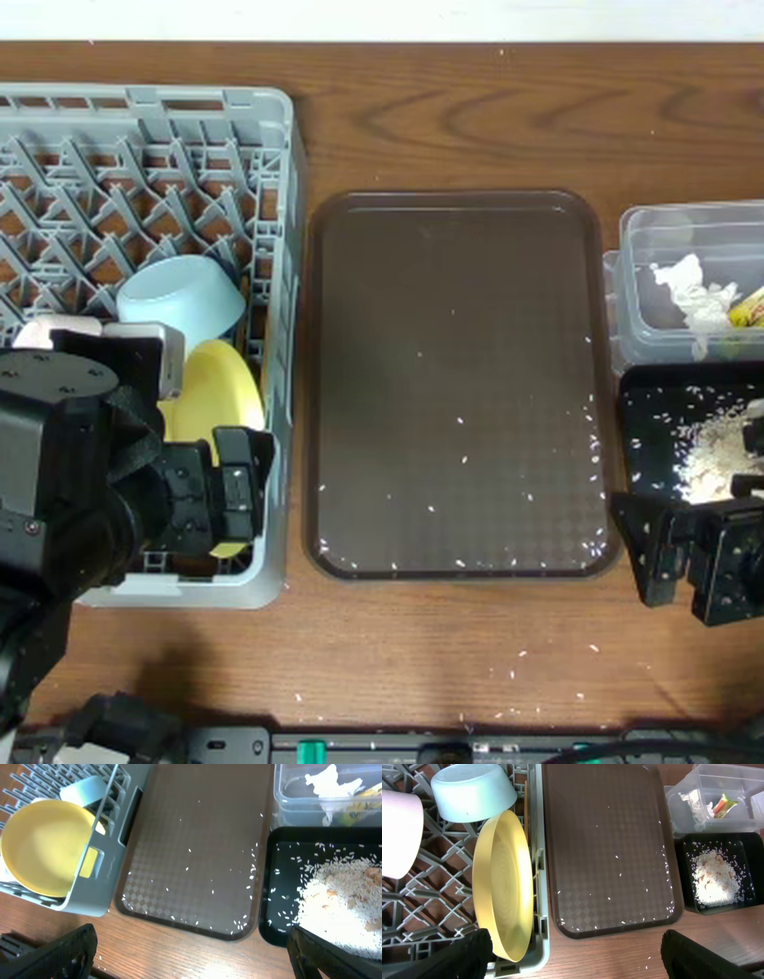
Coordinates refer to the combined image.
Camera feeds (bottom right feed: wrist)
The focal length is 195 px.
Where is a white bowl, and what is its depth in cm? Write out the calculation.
Location: (400, 832)
Opposite edges: (402, 792), (402, 877)
Apparent size = 877 − 792 = 85 px
True size ≈ 10.7 cm
Distance = focal length × true size ÷ apparent size = 195 × 10.7 ÷ 85 = 24.5 cm
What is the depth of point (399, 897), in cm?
28.8
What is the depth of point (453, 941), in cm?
30.5
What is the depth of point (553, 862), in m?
0.379
